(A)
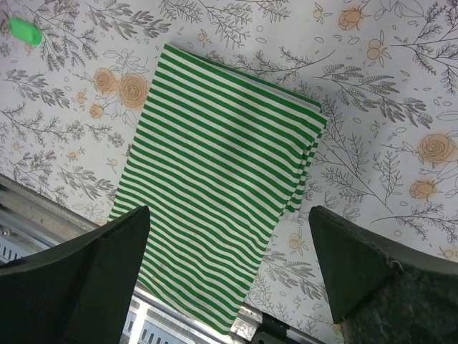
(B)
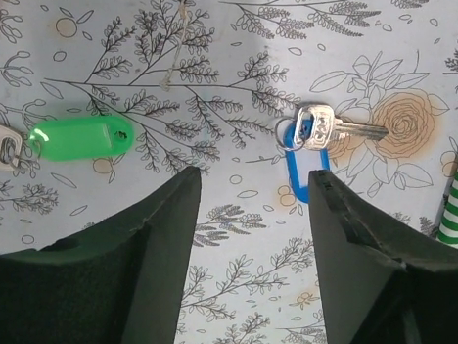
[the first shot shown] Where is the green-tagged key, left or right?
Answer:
Left
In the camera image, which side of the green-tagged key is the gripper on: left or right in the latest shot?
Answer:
Right
